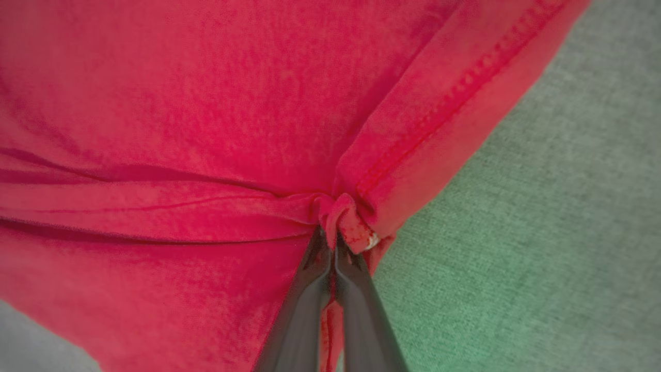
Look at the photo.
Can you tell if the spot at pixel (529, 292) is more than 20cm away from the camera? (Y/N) N
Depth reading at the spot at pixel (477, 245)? 8.5cm
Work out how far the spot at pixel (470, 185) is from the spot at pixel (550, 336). 6.1cm
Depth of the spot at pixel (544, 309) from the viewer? 8.4cm
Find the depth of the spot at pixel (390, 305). 9.5cm
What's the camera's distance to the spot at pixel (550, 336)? 8.5cm
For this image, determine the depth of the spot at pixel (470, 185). 8.1cm
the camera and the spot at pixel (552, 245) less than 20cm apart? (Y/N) Y
